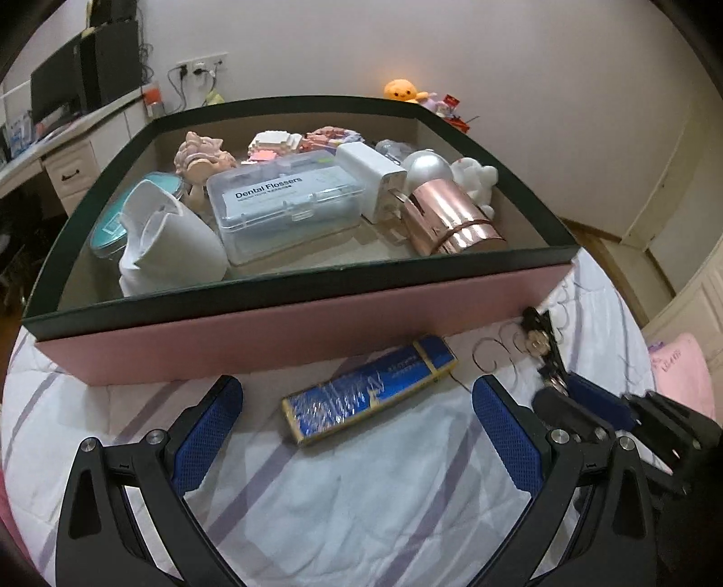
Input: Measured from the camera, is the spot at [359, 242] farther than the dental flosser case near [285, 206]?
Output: Yes
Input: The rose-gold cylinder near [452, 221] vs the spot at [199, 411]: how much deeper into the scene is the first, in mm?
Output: 55 millimetres
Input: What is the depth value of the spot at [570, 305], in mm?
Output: 165 millimetres
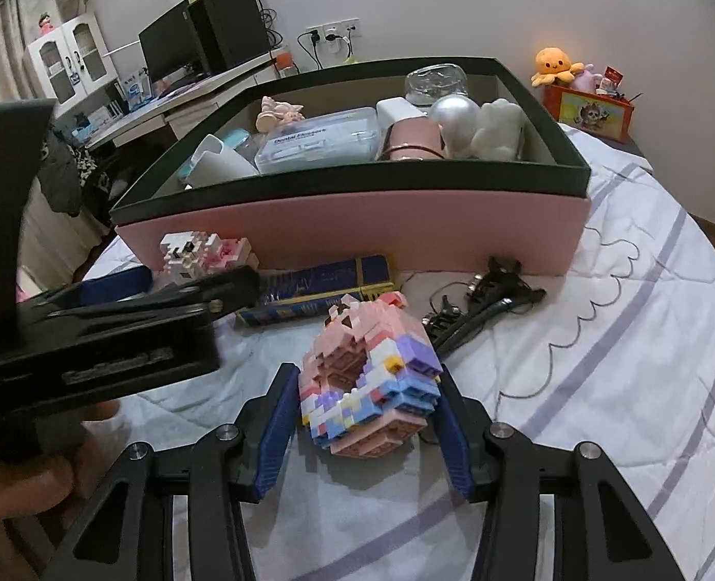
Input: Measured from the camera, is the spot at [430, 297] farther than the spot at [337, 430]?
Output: Yes
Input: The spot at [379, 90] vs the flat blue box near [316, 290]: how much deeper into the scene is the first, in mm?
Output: 136 millimetres
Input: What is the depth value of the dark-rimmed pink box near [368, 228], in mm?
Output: 139 millimetres
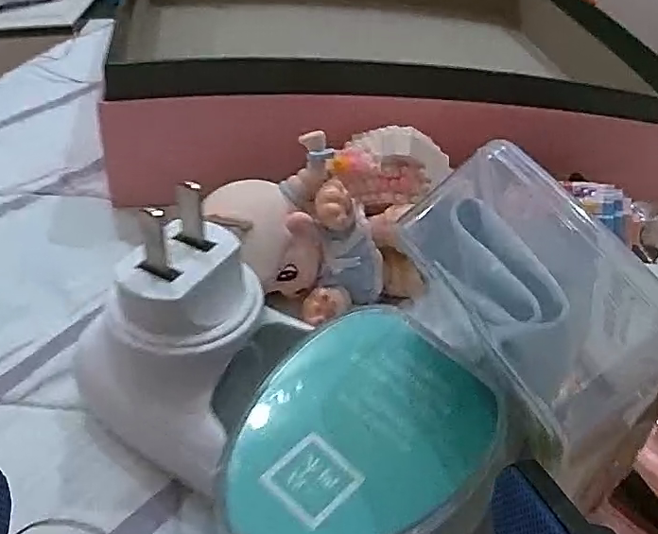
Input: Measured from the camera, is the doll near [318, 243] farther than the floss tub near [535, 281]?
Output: Yes
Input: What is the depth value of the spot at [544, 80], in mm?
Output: 210 millimetres
